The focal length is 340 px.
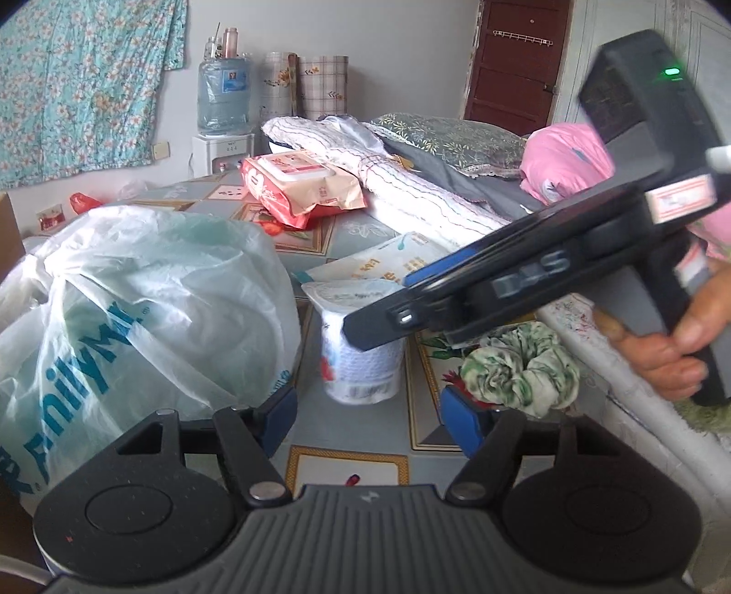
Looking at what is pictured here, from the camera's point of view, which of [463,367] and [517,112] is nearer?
[463,367]

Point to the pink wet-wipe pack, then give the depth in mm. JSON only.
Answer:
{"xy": [302, 187], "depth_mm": 378}

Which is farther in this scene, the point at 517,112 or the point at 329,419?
the point at 517,112

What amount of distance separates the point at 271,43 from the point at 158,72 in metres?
0.598

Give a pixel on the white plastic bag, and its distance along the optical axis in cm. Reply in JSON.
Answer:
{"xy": [136, 311], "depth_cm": 13.0}

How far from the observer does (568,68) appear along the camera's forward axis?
1.661 meters

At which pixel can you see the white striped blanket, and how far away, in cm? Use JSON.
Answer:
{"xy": [411, 197], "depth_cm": 37.8}

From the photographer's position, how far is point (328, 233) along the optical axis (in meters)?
0.385

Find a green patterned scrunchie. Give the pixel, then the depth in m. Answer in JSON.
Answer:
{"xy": [520, 370], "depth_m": 0.215}

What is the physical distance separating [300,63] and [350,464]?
189.9 centimetres

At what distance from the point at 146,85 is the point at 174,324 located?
1718mm

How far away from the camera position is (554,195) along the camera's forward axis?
1.648 feet

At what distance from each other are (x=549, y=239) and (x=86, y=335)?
179 mm

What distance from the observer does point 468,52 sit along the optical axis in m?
2.103

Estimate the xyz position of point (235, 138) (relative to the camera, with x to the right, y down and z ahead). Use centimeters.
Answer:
(-63.1, -81.9, 137.3)

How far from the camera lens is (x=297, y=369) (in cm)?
22.1

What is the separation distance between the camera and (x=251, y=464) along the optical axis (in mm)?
68

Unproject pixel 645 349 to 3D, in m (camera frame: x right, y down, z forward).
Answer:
(0.137, 0.019, 0.128)

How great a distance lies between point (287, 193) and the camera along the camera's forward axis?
0.369 meters

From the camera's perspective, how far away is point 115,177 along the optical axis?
1230mm

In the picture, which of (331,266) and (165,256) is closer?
(165,256)
